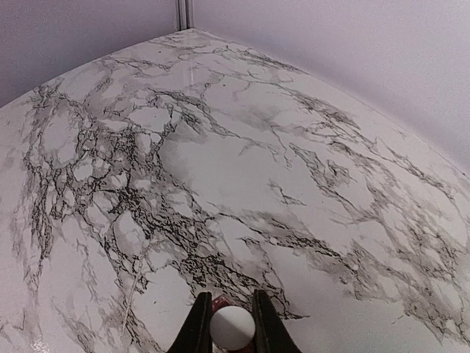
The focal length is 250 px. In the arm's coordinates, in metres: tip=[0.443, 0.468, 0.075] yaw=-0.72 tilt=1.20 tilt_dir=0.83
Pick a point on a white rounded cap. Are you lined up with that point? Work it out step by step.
White rounded cap: at (232, 323)
Spot straight below the gripper: (227, 325)
Error right in the picture ~ 0.000 m
Error up in the picture ~ -0.012 m
Picture right, in the arm's axes = (cos(yaw), sin(yaw)) = (cos(-0.72), sin(-0.72)) = (0.752, -0.659)
Picture up, in the arm's axes = (-sin(yaw), cos(yaw)) = (0.659, 0.752)
Move = error right * picture right + error up * picture up = 0.000 * (0.752, -0.659) + (-0.012) * (0.659, 0.752) = (-0.008, -0.009) m
Goal = tip + move = (0.443, 0.468) + (-0.008, -0.009) = (0.435, 0.459) m
Distance to move = sqrt((-0.008)**2 + (-0.009)**2) = 0.012 m
Lined up (within 0.02 m)? 0.012 < 0.02, so yes
